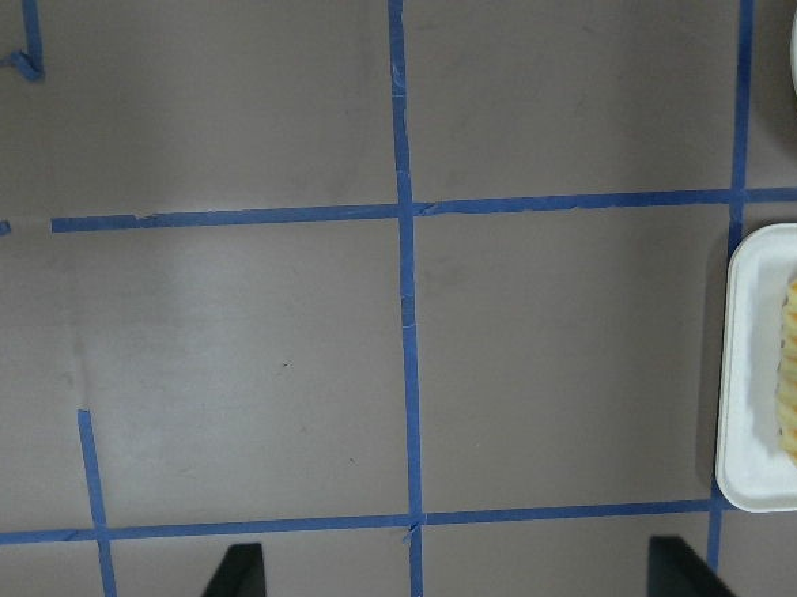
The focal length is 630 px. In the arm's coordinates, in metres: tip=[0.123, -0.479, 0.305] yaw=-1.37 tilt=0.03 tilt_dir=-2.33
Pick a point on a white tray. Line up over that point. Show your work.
White tray: at (758, 476)
Spot straight below the gripper: (415, 347)
Error right in the image: about 0.265 m
Error up in the image: about -0.110 m
Image right, in the arm's axes = (cos(yaw), sin(yaw)) = (cos(-1.37), sin(-1.37)) = (0.199, -0.980)
Image up, in the arm's axes = (-sin(yaw), cos(yaw)) = (0.980, 0.199)
Move = error right * image right + error up * image up = 0.265 * (0.199, -0.980) + (-0.110) * (0.980, 0.199) = (-0.055, -0.282) m
Goal = tip + move = (0.123, -0.479) + (-0.055, -0.282) = (0.068, -0.761) m
Distance to move = sqrt((-0.055)^2 + (-0.282)^2) = 0.287 m
Already lined up (within 0.02 m)? 0.287 >= 0.02, so no
